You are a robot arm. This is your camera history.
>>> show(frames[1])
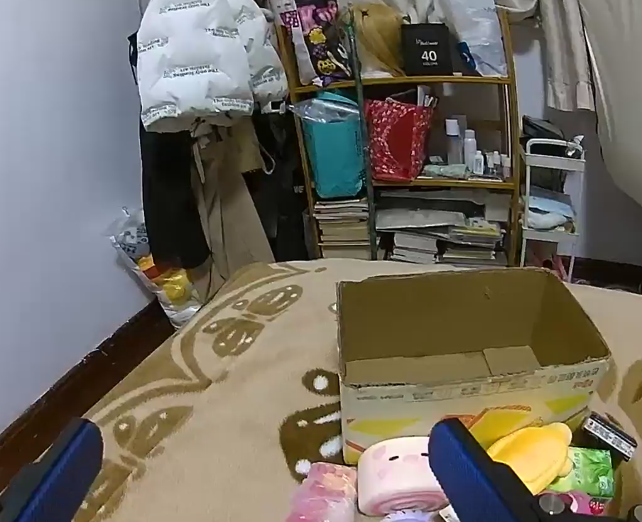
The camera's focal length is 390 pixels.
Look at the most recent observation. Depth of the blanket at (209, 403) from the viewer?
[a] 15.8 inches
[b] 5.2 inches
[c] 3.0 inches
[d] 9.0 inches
a
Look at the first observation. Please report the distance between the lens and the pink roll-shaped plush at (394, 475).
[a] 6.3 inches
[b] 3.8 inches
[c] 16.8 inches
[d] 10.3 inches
d
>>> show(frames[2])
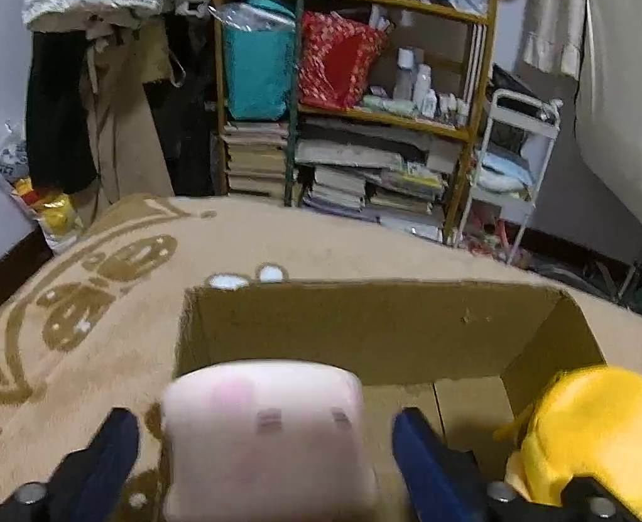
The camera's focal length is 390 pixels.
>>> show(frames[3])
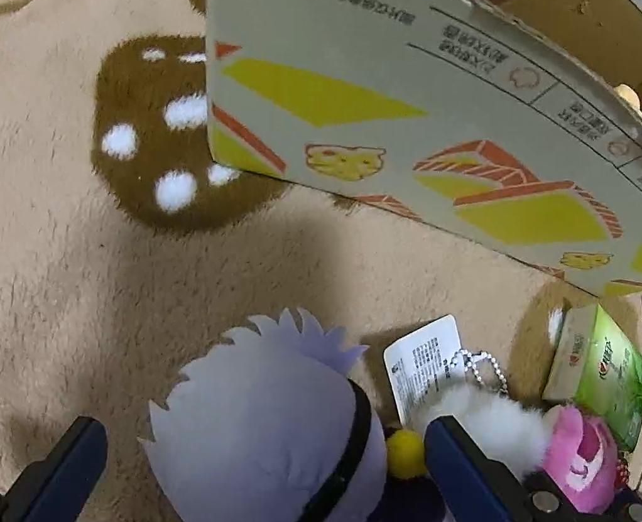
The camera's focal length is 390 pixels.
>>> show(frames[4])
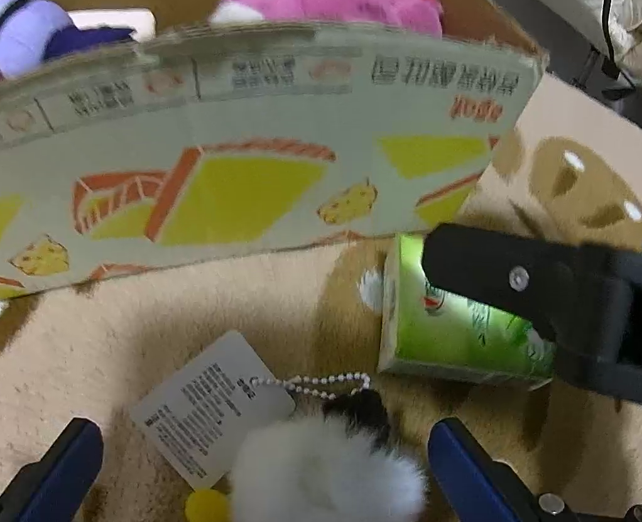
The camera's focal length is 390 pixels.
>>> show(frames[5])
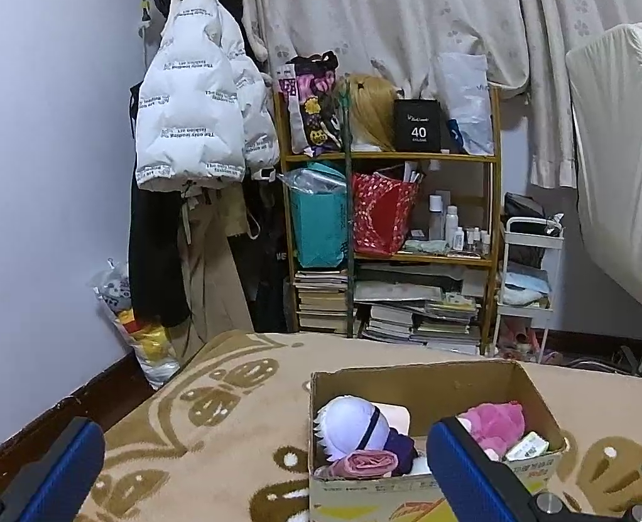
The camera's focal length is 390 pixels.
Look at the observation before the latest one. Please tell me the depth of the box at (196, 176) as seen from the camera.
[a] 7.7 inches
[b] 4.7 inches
b
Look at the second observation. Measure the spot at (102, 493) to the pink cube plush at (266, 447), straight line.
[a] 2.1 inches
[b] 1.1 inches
a
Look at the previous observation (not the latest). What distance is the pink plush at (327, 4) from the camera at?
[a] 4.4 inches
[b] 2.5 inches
a
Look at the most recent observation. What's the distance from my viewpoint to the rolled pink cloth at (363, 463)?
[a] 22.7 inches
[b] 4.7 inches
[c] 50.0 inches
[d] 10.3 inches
d
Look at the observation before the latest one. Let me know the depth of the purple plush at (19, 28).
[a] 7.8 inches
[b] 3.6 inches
b
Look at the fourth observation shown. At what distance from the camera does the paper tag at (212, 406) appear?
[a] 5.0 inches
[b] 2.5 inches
a
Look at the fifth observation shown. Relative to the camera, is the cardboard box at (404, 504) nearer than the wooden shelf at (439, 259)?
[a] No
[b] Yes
b
